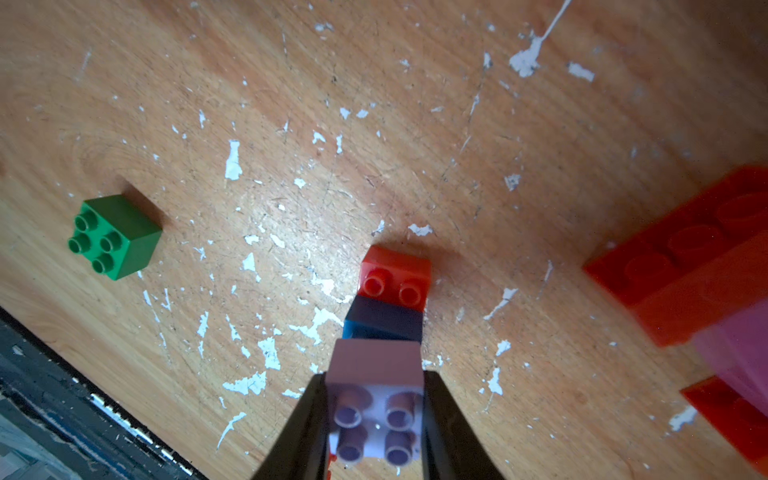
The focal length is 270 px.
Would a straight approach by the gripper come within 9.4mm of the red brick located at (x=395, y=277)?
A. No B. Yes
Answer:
A
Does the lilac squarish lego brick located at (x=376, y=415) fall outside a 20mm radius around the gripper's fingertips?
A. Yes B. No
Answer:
B
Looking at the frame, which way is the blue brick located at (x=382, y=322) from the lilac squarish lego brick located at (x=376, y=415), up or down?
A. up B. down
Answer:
A
